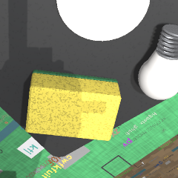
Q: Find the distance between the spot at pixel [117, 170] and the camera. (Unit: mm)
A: approximately 484 millimeters
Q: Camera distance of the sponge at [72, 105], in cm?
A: approximately 37.6 centimeters
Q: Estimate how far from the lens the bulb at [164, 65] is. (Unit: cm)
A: approximately 35.4 centimeters
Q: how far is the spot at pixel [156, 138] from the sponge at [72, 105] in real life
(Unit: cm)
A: approximately 13.5 centimeters
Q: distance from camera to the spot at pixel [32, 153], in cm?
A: approximately 46.0 centimeters
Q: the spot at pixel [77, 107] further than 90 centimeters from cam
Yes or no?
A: no
